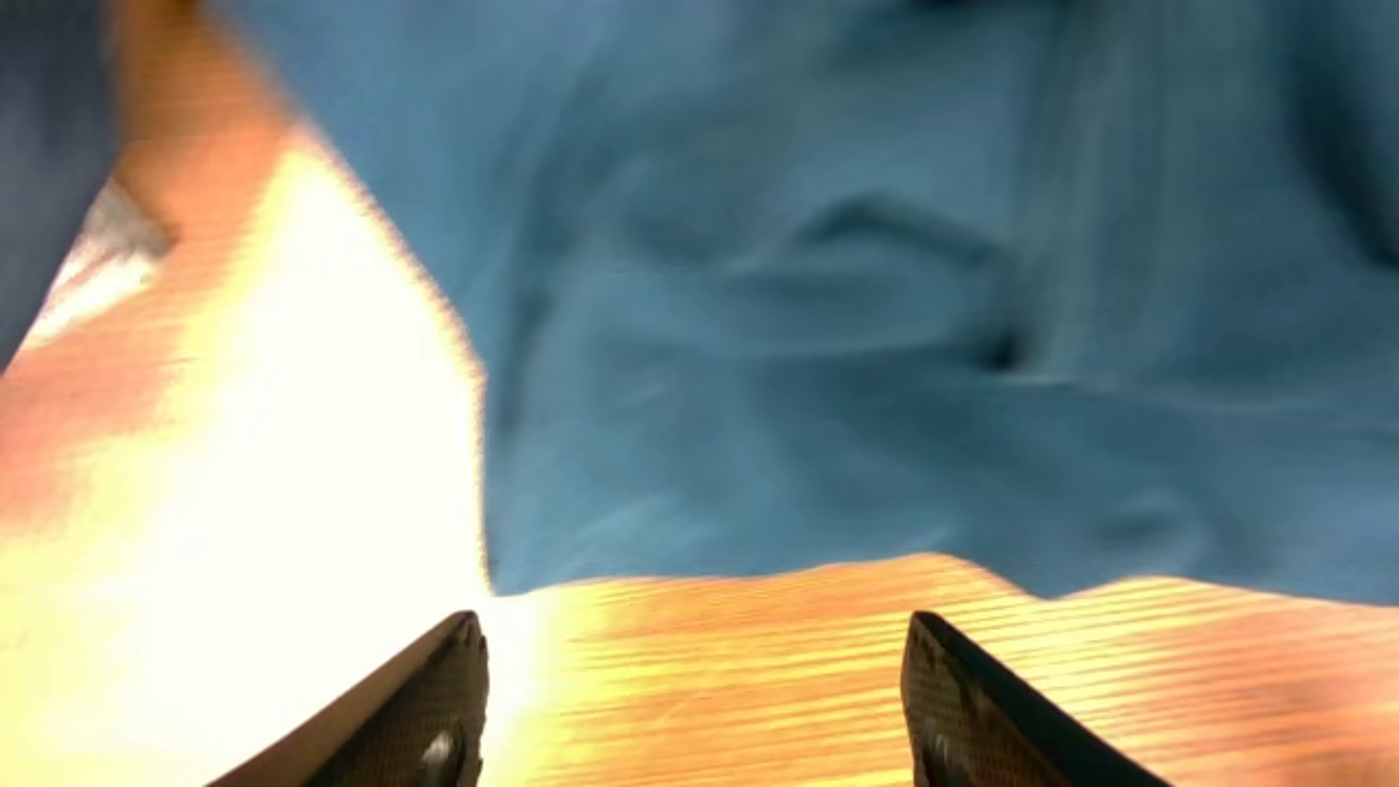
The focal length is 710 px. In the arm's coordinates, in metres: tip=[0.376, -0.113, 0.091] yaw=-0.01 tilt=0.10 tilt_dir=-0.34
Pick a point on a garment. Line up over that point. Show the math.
Garment: at (914, 272)
Spot straight below the gripper: (661, 338)
Gap right in the image: about 0.067 m
Gap up in the image: about 0.017 m
Image right, in the arm's axes = (cos(yaw), sin(yaw)) = (cos(-0.01), sin(-0.01)) = (1.000, -0.010)
Image up, in the arm's axes = (-sin(yaw), cos(yaw)) = (0.010, 1.000)
Move = gap right * image right + gap up * image up = 0.067 * (1.000, -0.010) + 0.017 * (0.010, 1.000) = (0.067, 0.016) m
New position = tip + move = (0.376, -0.113) + (0.067, 0.016) = (0.443, -0.097) m
Length of the move = sqrt(0.067^2 + 0.016^2) = 0.069 m
Lined up before the move (within 0.02 m)? 0.069 >= 0.02, so no
